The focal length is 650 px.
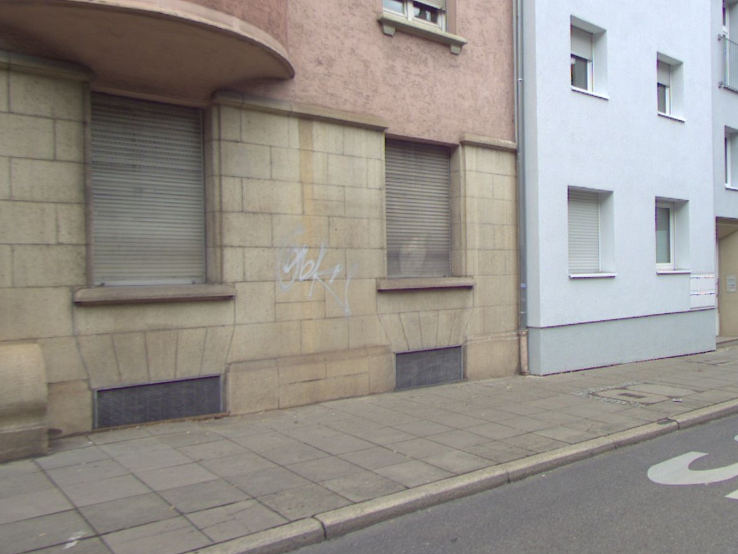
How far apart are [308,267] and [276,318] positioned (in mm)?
718

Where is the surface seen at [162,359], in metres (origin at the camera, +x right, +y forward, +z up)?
(-2.07, 6.66, -0.80)

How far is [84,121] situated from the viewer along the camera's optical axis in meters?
6.25

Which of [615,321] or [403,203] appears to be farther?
[615,321]

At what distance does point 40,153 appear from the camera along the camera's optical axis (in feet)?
19.7

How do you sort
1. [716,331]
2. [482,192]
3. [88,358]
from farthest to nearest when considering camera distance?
1. [716,331]
2. [482,192]
3. [88,358]

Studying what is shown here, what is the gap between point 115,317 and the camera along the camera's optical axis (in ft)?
21.0

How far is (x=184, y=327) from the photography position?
6.79 meters

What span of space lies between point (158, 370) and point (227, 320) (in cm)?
86

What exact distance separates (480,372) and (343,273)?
2.77 metres

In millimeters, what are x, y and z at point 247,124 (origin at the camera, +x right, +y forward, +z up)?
(-1339, 7242, 1628)

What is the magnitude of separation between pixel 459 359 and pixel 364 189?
2.79 m

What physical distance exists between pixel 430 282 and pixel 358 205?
1.49 metres

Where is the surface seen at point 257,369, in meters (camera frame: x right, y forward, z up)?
(-1.22, 7.22, -0.97)

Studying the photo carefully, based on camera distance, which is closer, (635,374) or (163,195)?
(163,195)

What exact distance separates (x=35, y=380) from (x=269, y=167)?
3210mm

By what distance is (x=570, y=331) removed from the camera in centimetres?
1025

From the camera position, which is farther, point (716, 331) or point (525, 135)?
point (716, 331)

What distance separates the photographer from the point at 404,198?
894 cm

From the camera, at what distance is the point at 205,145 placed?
23.6 feet

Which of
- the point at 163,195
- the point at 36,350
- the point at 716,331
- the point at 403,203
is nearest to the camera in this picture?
the point at 36,350

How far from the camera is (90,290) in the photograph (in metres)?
6.18

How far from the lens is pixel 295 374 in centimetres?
751
